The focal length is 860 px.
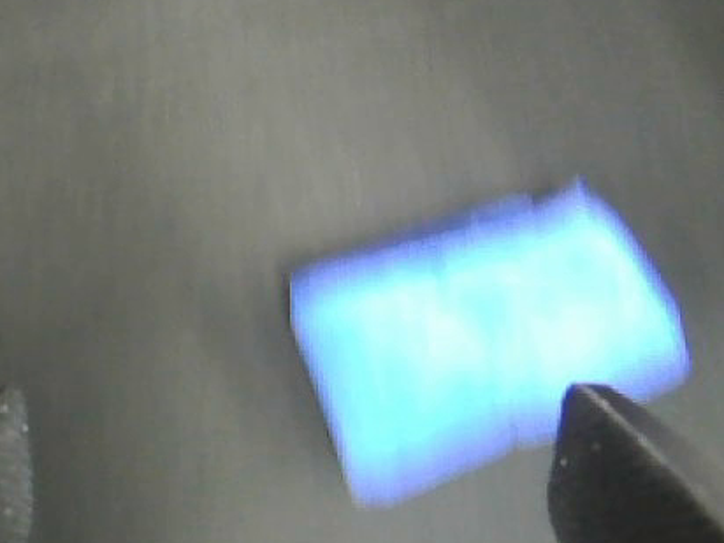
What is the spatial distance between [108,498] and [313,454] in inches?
3.99

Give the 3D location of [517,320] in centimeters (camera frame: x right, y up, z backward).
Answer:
(8.5, -2.7, -48.6)

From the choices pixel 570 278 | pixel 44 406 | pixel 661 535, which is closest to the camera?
pixel 661 535

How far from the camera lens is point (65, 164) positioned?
423 mm

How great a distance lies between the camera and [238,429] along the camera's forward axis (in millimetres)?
430

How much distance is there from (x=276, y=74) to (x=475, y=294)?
162 millimetres

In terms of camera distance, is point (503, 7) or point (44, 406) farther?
point (503, 7)

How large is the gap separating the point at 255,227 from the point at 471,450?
0.533ft

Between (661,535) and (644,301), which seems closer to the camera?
(661,535)

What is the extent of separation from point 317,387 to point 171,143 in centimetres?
14.7

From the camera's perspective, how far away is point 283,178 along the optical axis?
0.458 m

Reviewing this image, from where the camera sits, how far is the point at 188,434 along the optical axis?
422 mm

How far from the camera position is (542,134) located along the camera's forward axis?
0.510 metres

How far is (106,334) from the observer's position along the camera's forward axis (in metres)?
0.417

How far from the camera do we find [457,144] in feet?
1.617

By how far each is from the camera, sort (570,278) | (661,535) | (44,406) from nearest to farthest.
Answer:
(661,535) → (44,406) → (570,278)

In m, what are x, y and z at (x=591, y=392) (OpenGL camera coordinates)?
(0.029, -0.015, -0.116)

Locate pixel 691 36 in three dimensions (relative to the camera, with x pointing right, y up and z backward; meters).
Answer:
(0.204, 0.147, -0.553)

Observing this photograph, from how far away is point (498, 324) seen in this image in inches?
19.00

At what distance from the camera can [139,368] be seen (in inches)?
16.53

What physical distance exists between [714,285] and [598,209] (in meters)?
0.083

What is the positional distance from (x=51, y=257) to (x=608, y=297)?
304mm
